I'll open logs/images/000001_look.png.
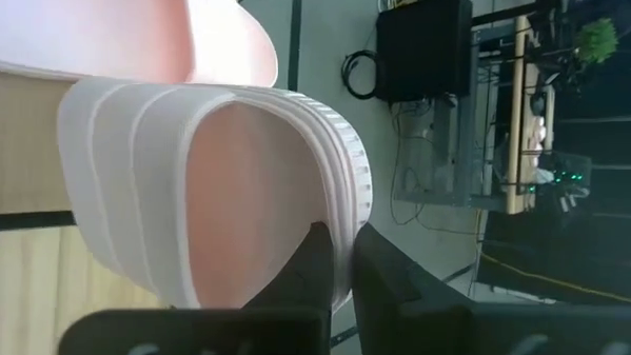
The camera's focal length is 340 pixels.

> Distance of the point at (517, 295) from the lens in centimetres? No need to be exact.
399 cm
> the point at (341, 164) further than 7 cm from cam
yes
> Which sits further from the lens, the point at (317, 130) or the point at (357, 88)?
the point at (357, 88)
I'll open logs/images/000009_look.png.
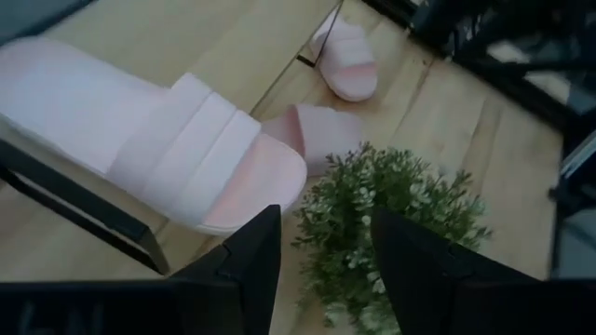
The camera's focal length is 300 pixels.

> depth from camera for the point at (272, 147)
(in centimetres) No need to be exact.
25 cm
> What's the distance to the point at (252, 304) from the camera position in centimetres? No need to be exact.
7 cm
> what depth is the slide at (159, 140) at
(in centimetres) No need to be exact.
20 cm
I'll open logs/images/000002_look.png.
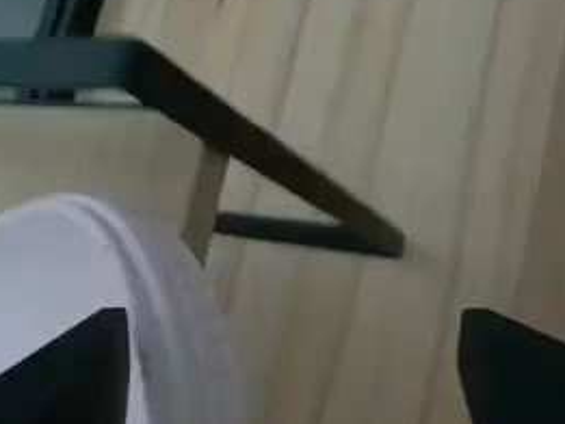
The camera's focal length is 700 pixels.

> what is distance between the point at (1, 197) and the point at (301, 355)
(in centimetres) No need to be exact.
15 cm
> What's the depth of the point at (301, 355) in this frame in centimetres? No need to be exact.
29 cm
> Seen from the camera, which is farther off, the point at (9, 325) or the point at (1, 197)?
the point at (1, 197)
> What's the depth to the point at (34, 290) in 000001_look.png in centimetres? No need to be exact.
35 cm
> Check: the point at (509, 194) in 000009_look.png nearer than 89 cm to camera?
yes
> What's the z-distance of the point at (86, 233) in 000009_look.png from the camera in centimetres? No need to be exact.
34 cm
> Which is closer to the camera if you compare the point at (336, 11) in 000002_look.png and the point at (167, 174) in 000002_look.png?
the point at (167, 174) in 000002_look.png
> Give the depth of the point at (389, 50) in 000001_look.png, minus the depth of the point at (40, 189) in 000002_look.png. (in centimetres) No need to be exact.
217 cm
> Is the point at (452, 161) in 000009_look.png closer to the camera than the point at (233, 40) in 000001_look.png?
no
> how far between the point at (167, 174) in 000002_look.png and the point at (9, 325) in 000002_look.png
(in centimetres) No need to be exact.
5 cm
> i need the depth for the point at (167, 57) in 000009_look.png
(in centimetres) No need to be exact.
31 cm
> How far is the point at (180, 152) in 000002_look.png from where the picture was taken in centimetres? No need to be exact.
16 cm
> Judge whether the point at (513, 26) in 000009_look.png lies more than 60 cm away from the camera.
no
